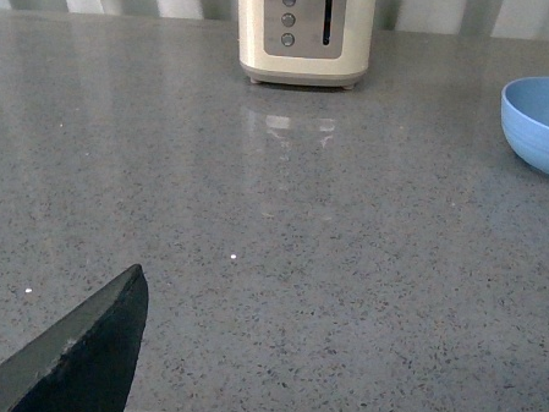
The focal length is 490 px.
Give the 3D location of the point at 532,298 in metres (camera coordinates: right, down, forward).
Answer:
(0.160, 0.058, 0.295)

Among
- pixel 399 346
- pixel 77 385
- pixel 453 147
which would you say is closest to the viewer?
pixel 77 385

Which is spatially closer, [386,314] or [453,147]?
[386,314]

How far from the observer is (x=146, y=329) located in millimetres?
278

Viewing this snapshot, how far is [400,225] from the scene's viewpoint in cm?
35.7

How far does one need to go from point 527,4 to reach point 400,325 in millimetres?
664

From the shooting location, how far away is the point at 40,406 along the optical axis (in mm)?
69

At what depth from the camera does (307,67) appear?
0.531 metres

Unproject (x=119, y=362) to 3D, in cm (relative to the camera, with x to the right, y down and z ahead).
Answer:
(-2.7, 2.8, 8.9)

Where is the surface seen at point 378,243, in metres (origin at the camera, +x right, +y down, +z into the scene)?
(0.073, 0.026, 0.339)

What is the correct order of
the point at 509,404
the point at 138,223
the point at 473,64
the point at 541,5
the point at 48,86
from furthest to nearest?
the point at 541,5 → the point at 473,64 → the point at 48,86 → the point at 138,223 → the point at 509,404

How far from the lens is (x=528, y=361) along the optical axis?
0.258 metres

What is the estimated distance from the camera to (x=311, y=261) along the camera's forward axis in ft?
1.065

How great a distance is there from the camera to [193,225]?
0.356 metres

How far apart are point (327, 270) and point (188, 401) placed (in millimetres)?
118

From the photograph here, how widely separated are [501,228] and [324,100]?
260mm

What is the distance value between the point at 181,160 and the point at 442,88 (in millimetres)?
343

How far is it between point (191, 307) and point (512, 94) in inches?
13.79

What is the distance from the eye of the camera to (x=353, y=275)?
1.025ft

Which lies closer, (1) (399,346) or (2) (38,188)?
(1) (399,346)

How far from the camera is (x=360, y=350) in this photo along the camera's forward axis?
0.869ft

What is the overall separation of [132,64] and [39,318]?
43.7 cm

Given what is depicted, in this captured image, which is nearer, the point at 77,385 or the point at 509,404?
the point at 77,385
